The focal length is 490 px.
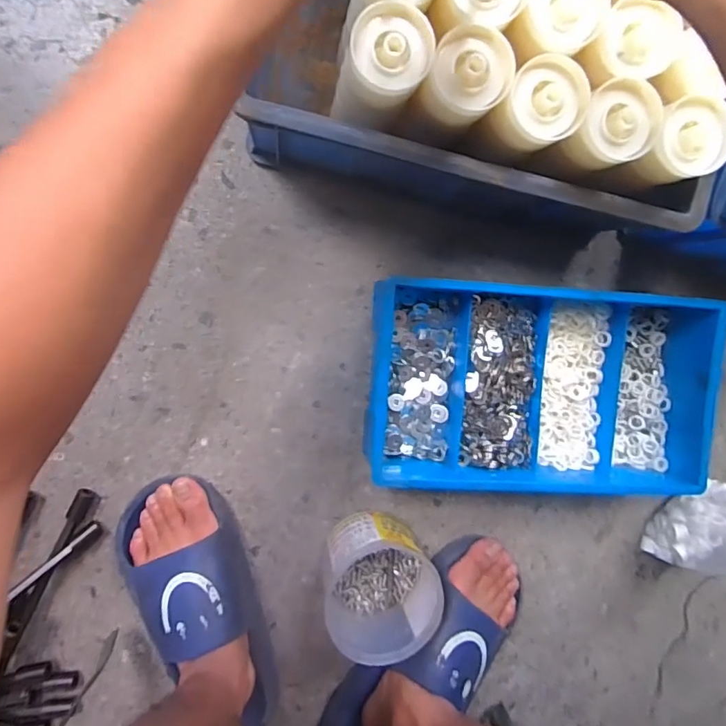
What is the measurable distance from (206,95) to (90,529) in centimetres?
48.7

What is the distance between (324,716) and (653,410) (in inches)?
20.03

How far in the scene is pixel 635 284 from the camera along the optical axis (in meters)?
0.588

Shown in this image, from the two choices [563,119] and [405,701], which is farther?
[405,701]

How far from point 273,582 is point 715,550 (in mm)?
486

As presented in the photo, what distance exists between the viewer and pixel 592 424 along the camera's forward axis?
0.546 m

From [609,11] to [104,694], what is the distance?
801 millimetres

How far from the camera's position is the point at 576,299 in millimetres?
519

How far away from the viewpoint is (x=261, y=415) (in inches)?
20.85

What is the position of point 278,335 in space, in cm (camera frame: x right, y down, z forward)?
(-9.0, -3.0, 51.8)

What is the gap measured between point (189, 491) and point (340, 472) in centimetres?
15.9

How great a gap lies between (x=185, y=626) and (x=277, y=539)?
0.404 feet

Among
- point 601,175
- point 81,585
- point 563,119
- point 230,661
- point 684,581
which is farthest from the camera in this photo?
point 684,581

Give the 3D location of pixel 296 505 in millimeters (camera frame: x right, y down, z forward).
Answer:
(-76, 157, 556)

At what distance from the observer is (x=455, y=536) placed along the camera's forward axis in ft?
1.909

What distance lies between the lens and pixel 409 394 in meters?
0.522

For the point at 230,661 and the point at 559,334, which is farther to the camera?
the point at 559,334

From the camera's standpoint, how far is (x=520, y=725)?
64.2 cm

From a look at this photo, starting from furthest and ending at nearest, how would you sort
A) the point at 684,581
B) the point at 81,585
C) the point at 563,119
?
the point at 684,581, the point at 81,585, the point at 563,119

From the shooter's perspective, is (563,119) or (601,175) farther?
(601,175)

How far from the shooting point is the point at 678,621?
0.650 metres

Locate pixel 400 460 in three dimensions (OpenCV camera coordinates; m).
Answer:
(0.038, 0.100, 0.529)

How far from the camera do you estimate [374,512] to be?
0.558m
